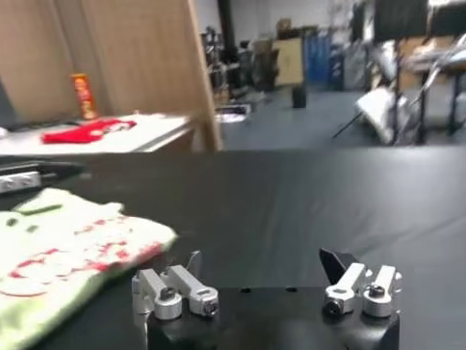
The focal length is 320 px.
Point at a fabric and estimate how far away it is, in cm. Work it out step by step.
Pixel: (89, 133)
Edges: (45, 143), (134, 121)
Apparent span = √((134 − 45)² + (143 − 121)²) = 92 px
Physical span ≈ 29.7 cm
Depth = focal length × physical span ÷ apparent span = 320 × 29.7 ÷ 92 = 103.3 cm
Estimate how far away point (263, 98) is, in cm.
630.6
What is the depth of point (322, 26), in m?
6.701
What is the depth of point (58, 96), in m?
1.881
